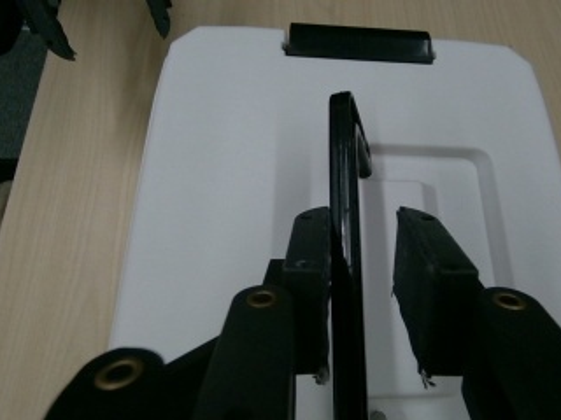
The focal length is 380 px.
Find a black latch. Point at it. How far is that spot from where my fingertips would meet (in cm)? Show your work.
Where the fingertips would meet: pixel (355, 232), depth ≈ 11.2 cm
Black latch: pixel (358, 42), depth ≈ 18.3 cm
Forward = object depth − fingertip depth = 18.3 − 11.2 = 7.1 cm
Right of the fingertips ≈ 0.7 cm
Down from the fingertips ≈ -8.7 cm
Distance = √(forward² + right² + down²) = √(7.1² + 0.7² + (-8.7)²) = 11.3 cm
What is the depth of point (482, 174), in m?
0.172
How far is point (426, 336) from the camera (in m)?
0.077
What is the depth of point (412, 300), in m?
0.085
